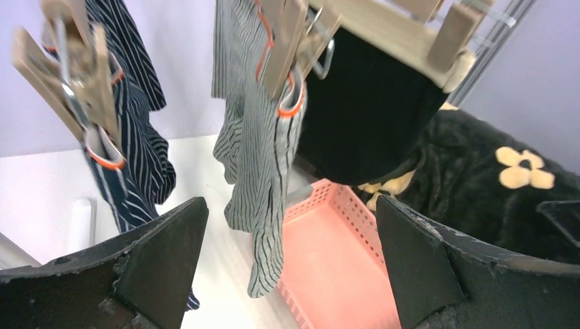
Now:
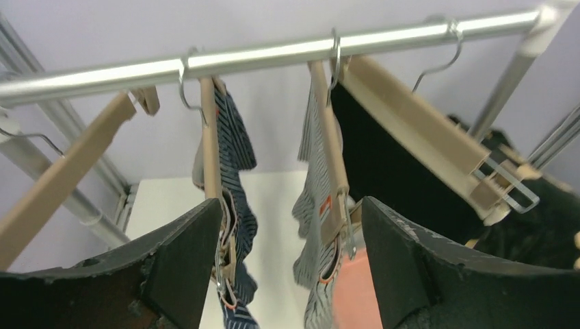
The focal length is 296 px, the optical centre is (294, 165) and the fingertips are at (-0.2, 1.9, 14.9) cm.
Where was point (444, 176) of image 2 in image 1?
[396, 49]
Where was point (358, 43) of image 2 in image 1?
out of view
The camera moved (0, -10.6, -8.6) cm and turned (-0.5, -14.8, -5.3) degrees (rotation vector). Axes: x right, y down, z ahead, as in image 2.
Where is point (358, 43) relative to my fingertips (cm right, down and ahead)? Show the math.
Match in image 1: out of view, so can't triangulate
Depth ≈ 24.0 cm
Right of the camera = (x - centre x) × depth / focal length = (358 - 294) × 24.0 / 296 = 5.2 cm
Down from the camera = (y - centre y) × depth / focal length = (43 - 165) × 24.0 / 296 = -9.9 cm
Offset = (right, down, depth) - fingertips = (5.2, -9.9, 24.0) - (-0.2, 1.9, 14.9) = (5.4, -11.8, 9.1) cm
Between the fingers? no
